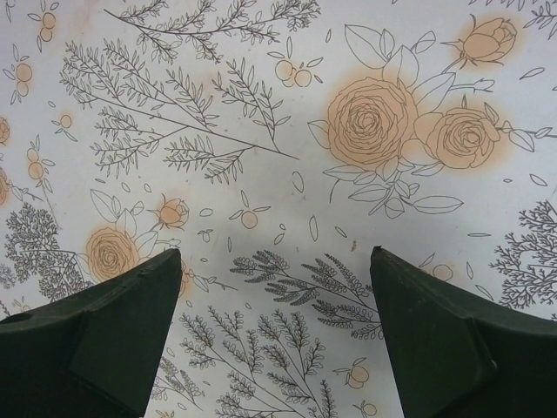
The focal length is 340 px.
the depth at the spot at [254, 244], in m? 0.183 meters
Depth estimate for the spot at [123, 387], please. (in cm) 9.3 centimeters
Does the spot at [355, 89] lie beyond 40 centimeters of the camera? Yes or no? no
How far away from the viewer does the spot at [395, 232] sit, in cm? 16.1 centimeters
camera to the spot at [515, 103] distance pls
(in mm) 140 millimeters
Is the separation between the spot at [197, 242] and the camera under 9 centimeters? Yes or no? no
